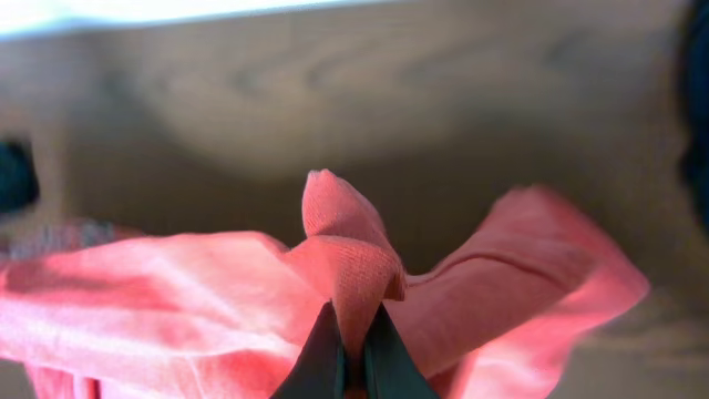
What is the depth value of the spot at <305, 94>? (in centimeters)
Approx. 39.0 cm

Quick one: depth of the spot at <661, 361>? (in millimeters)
Approx. 256 mm

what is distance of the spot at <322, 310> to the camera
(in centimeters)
Approx. 8.5 cm

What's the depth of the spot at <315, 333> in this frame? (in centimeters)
Approx. 7.4 cm

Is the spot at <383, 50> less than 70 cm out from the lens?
Yes

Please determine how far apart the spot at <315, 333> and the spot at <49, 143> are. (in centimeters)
Approx. 55.7 cm

